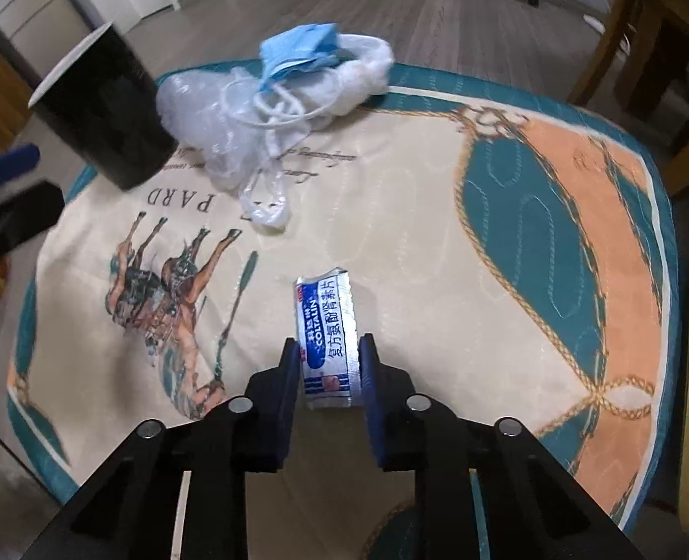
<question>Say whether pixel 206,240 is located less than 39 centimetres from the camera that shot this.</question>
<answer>yes</answer>
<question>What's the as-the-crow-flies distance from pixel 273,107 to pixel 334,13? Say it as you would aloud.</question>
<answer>eighty-nine centimetres</answer>
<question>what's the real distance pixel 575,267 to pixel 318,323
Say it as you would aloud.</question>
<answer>thirteen centimetres</answer>
